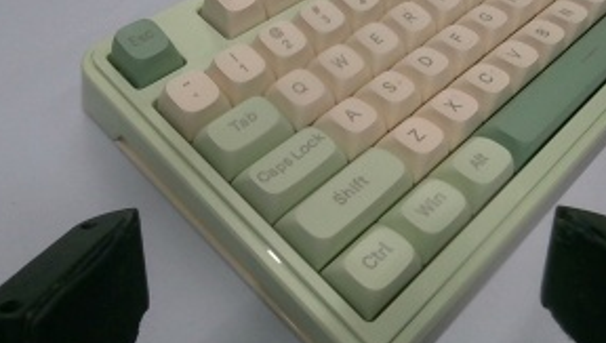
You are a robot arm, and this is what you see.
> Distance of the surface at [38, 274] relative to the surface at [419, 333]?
In the real scene, the surface at [419, 333] and the surface at [38, 274] are separated by 90 millimetres, point to point.
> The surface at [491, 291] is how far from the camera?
The camera is separated from the surface at [491, 291] by 145 millimetres.
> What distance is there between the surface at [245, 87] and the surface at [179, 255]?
The estimated distance from the surface at [179, 255] to the surface at [245, 87] is 59 millimetres.
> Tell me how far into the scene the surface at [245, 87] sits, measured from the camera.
The z-distance from the camera to the surface at [245, 87] is 149 millimetres.
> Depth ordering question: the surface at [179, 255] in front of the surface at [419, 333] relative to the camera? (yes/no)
No.
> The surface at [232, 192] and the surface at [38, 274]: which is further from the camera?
Given the surface at [232, 192] and the surface at [38, 274], the farther one from the lens is the surface at [232, 192].
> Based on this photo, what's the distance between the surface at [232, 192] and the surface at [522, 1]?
The surface at [232, 192] and the surface at [522, 1] are 141 millimetres apart.
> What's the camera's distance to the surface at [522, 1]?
From where the picture was taken, the surface at [522, 1] is about 186 millimetres away.
